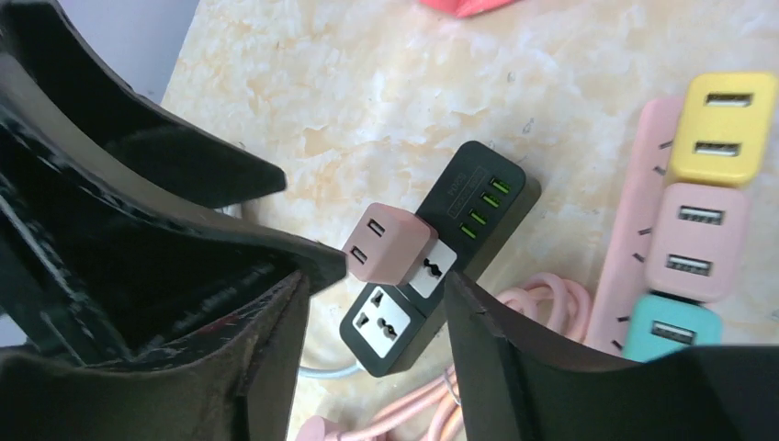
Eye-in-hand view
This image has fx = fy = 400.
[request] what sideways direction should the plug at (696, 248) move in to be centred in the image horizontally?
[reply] left
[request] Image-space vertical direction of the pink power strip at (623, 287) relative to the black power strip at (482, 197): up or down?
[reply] down
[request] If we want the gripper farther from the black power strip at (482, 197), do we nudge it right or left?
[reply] left
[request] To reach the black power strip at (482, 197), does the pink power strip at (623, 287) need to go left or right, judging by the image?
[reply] left
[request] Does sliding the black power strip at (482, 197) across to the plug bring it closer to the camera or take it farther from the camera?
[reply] closer
